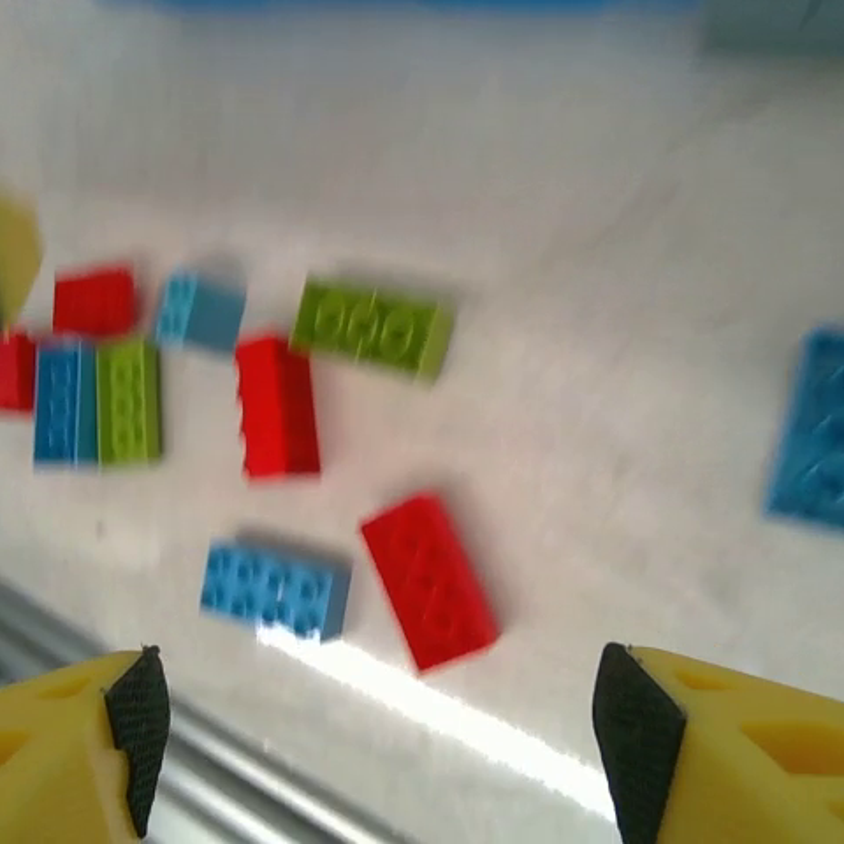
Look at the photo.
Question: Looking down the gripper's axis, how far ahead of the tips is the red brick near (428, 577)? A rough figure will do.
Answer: 15 cm

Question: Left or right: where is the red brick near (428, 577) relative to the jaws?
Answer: Right

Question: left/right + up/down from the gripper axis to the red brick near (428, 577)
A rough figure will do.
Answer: Right: 2 cm / down: 10 cm

